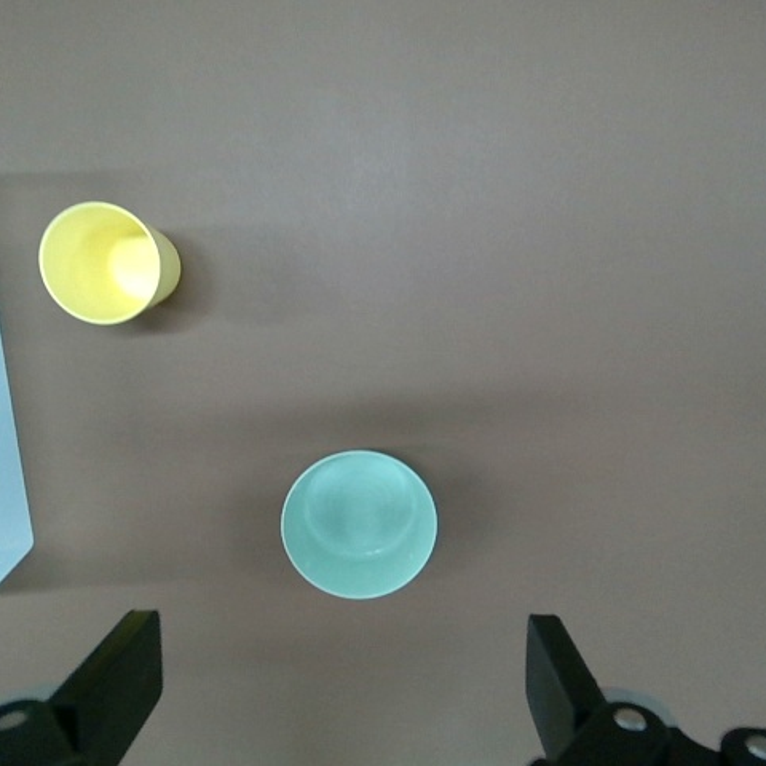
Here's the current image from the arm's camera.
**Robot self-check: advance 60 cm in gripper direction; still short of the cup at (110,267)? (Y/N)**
N

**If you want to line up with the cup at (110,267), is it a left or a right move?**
left

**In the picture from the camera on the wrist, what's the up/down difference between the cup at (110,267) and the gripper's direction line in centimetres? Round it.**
up by 13 cm

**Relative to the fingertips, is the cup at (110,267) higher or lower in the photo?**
higher

